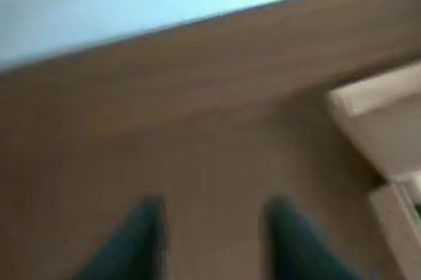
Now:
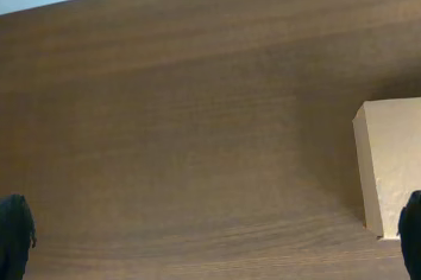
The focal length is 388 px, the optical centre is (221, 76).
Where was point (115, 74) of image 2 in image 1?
[106, 138]
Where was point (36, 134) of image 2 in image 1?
[15, 216]
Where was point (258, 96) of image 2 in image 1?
[267, 152]
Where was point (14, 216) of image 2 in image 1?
on the gripper
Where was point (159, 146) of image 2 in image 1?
[163, 217]
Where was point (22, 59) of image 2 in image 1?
out of view
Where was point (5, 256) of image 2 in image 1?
on the gripper
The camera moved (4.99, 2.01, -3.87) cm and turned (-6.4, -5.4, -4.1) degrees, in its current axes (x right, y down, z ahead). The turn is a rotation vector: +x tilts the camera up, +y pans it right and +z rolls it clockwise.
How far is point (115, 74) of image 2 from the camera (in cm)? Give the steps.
In image 1: (106, 138)
Lens distortion: small
With the camera's turn undone = (106, 138) rotated by (6.4, 5.4, 4.1) degrees = (143, 86)
Shift in x = 143 - 115 = 28 px
Pixels from centre = 143 - 221 = -78 px
Depth = (focal length * move right - pixels from centre * move ahead) / shift = (388 * 4.99 - (-78) * (-3.87)) / 28 = (1936.12 - 301.86) / 28 = 1634.26 / 28 = 58.4 cm
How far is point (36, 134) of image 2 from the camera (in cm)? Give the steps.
In image 1: (15, 216)
Lens distortion: small
With the camera's turn undone = (15, 216) rotated by (6.4, 5.4, 4.1) degrees = (58, 151)
Shift in x = 58 - 36 = 22 px
Pixels from centre = 58 - 221 = -163 px
Depth = (focal length * move right - pixels from centre * move ahead) / shift = (388 * 4.99 - (-163) * (-3.87)) / 22 = (1936.12 - 630.81) / 22 = 1305.31 / 22 = 59.3 cm
